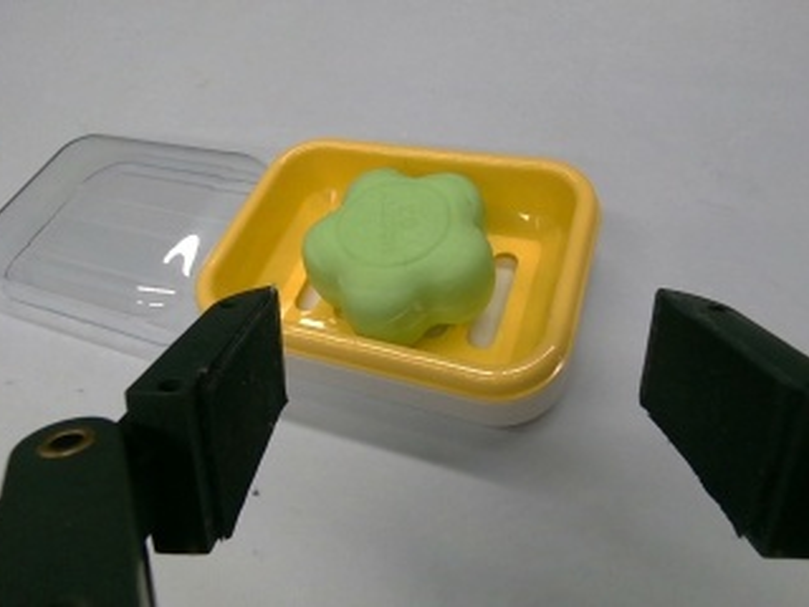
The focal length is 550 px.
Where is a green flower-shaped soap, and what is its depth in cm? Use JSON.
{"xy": [395, 254], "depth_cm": 17.2}
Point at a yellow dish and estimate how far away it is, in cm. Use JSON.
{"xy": [494, 373], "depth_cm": 15.5}
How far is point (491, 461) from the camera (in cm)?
17.7
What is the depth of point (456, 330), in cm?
19.3
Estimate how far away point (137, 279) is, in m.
0.252
